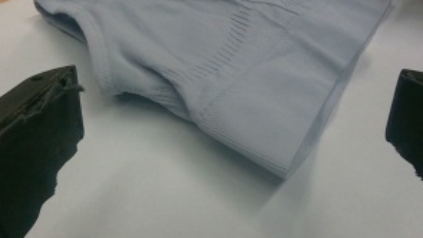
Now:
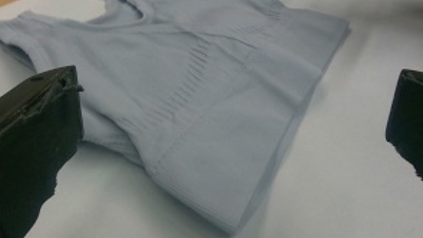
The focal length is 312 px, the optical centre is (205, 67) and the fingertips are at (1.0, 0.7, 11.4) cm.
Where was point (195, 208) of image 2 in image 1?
[244, 151]
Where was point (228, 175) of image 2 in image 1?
[276, 124]
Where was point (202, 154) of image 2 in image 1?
[249, 104]
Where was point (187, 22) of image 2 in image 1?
out of view
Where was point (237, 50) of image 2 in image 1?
[278, 16]
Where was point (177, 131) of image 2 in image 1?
[222, 83]
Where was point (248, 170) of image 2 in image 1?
[295, 122]
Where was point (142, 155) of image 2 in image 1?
[188, 103]
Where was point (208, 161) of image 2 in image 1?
[255, 111]
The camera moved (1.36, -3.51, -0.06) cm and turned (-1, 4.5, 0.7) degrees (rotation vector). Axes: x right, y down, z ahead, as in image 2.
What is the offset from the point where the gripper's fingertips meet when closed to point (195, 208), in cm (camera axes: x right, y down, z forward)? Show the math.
In image 1: (244, 151)
Lens distortion: small
With the camera's turn undone = (244, 151) rotated by (1, -4.5, -0.7) degrees = (220, 144)
Disparity in y = 144 - 208 = -64 px
Pixels from centre = 144 - 67 = 77 px
Depth = (focal length * move down - pixels from centre * move ahead) / disparity = (312 * (-3.51) - 77 * (-0.06)) / (-64) = (-1095.12 - (-4.62)) / (-64) = -1090.5 / (-64) = 17.0 cm
Right of the camera = (x - centre x) * depth / focal length = (195 - 205) * 17.0 / 312 = -0.5 cm
Down from the camera = (y - centre y) * depth / focal length = (208 - 67) * 17.0 / 312 = 7.7 cm
From the fingertips = (right, down, depth) - fingertips = (-0.5, 7.7, 17.0) - (1.0, 0.7, 11.4) = (-1.5, 7.0, 5.6) cm
Between the fingers? no
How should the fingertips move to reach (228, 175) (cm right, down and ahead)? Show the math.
In image 1: (276, 124)
Lens distortion: small
With the camera's turn undone = (276, 124) rotated by (1, -4.5, -0.7) degrees = (251, 117)
Disparity in y = 117 - 175 = -58 px
Pixels from centre = 117 - 67 = 50 px
Depth = (focal length * move down - pixels from centre * move ahead) / disparity = (312 * (-3.51) - 50 * (-0.06)) / (-58) = (-1095.12 - (-3)) / (-58) = -1092.12 / (-58) = 18.8 cm
Right of the camera = (x - centre x) * depth / focal length = (228 - 205) * 18.8 / 312 = 1.4 cm
Down from the camera = (y - centre y) * depth / focal length = (175 - 67) * 18.8 / 312 = 6.5 cm
From the fingertips = (right, down, depth) - fingertips = (1.4, 6.5, 18.8) - (1.0, 0.7, 11.4) = (0.4, 5.8, 7.4) cm
Between the fingers? no
